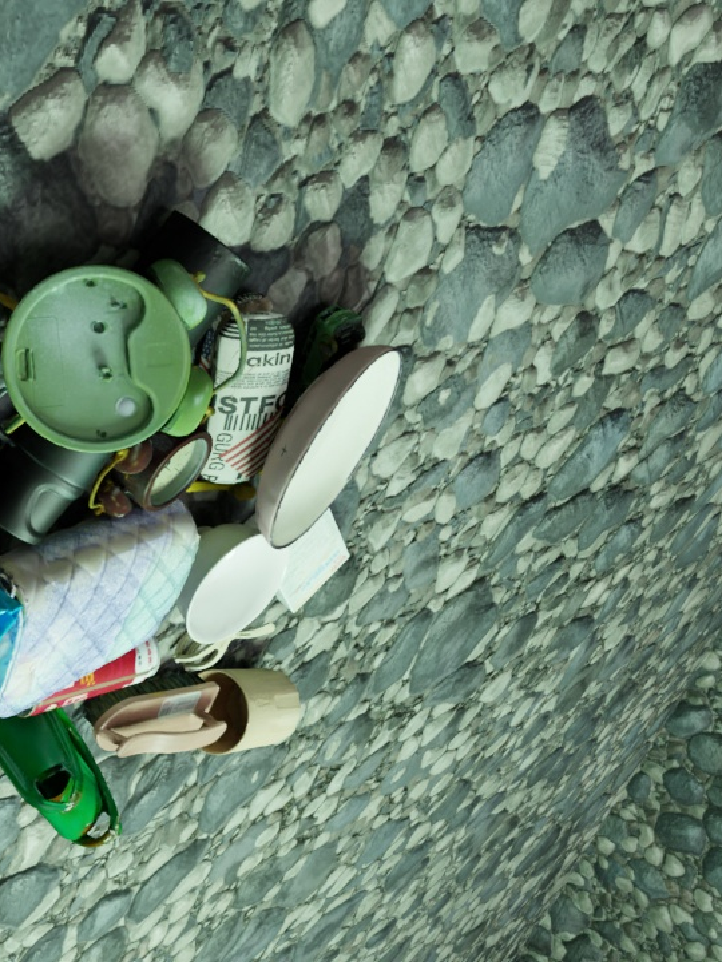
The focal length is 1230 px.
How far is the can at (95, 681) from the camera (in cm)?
101.9
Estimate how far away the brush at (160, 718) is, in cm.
115.5
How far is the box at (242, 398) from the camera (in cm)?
96.8
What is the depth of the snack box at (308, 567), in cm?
119.0
